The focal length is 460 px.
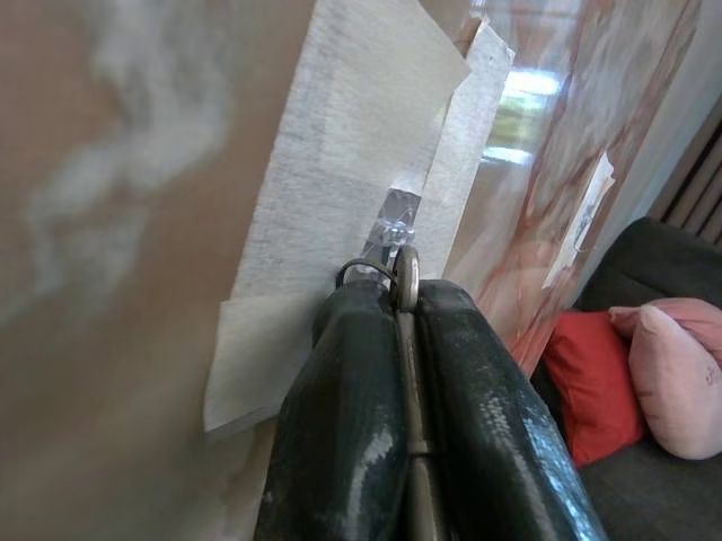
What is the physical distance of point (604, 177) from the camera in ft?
1.201

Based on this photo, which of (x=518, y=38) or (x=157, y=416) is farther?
(x=518, y=38)

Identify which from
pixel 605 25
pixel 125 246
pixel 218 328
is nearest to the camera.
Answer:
pixel 125 246

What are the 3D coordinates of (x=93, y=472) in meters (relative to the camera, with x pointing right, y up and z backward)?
(-0.044, -0.034, -0.074)

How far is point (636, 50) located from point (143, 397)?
11.68 inches

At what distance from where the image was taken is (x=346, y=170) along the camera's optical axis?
0.301ft

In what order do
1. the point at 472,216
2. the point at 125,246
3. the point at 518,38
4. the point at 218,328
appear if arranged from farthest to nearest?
1. the point at 472,216
2. the point at 518,38
3. the point at 218,328
4. the point at 125,246

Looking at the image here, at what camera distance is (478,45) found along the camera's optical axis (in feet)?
0.363

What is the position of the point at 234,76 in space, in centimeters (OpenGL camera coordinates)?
(-1.8, 2.6, -6.3)

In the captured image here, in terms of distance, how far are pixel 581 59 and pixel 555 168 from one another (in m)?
0.057

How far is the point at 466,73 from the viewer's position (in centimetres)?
11.2

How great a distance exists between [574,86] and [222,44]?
0.177 m

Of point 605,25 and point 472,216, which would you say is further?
point 605,25

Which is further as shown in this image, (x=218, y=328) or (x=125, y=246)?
(x=218, y=328)

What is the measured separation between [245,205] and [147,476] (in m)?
0.054

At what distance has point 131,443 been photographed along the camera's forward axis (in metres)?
0.078

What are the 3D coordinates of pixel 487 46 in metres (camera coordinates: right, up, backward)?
(0.031, 0.054, -0.114)

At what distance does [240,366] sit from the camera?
0.092 metres

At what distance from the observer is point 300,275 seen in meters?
0.094

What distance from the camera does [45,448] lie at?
0.065 m

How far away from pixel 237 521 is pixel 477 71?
0.435ft

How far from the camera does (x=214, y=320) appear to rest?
81 mm

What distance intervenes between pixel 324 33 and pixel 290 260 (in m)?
0.041
